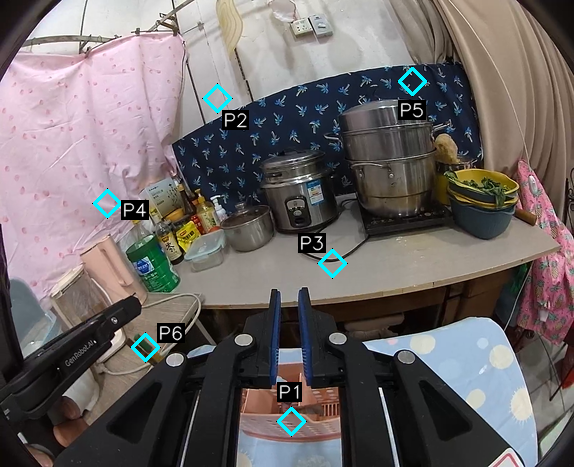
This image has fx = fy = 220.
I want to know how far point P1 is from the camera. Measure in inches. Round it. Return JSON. {"answer_in": 7}
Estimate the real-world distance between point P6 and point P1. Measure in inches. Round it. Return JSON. {"answer_in": 7}
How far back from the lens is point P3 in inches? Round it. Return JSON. {"answer_in": 22}
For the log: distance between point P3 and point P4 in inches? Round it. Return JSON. {"answer_in": 32}
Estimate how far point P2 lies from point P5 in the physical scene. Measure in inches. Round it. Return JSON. {"answer_in": 36}
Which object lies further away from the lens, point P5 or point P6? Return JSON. {"answer": "point P5"}
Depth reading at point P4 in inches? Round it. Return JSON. {"answer_in": 25}
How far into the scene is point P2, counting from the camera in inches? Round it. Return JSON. {"answer_in": 36}
